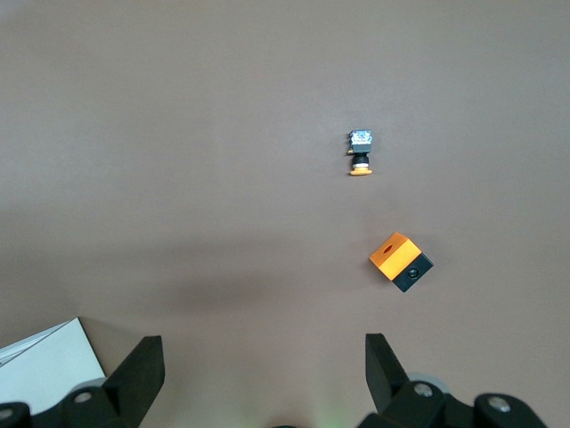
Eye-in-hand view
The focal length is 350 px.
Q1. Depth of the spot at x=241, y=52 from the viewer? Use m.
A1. 0.619 metres

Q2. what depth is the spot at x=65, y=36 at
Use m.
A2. 0.622 metres

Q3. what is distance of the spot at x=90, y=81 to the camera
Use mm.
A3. 631 millimetres

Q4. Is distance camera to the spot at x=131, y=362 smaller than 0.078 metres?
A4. No

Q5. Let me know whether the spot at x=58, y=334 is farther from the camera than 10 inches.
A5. Yes

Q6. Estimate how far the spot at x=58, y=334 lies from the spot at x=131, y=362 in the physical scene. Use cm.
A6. 62.5 centimetres

